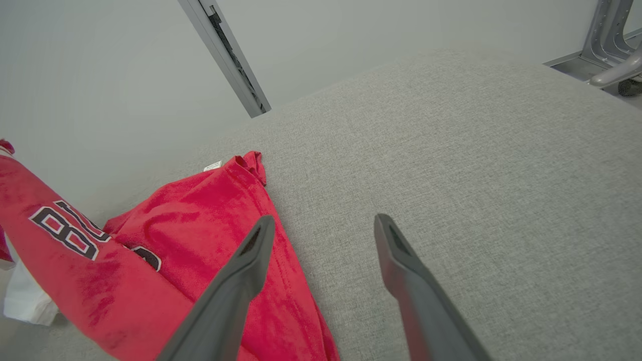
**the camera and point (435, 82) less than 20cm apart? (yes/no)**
no

